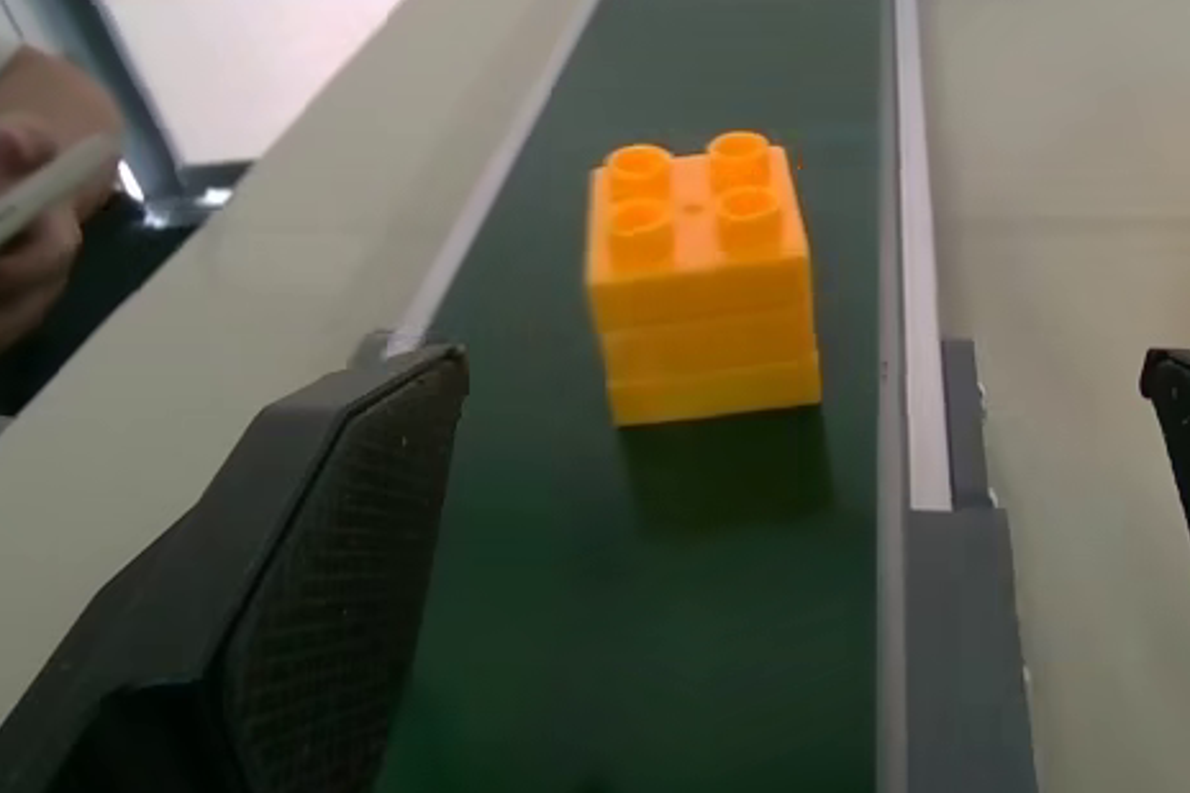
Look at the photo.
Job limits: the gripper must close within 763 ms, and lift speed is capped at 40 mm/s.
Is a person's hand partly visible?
Yes, at the left edge.
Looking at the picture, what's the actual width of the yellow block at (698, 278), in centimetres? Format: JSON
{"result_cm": 3.2}
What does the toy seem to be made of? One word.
Plastic
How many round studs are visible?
Four studs
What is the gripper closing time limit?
The gripper must close within 763 ms.
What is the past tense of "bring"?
The past tense of "bring" is "brought".
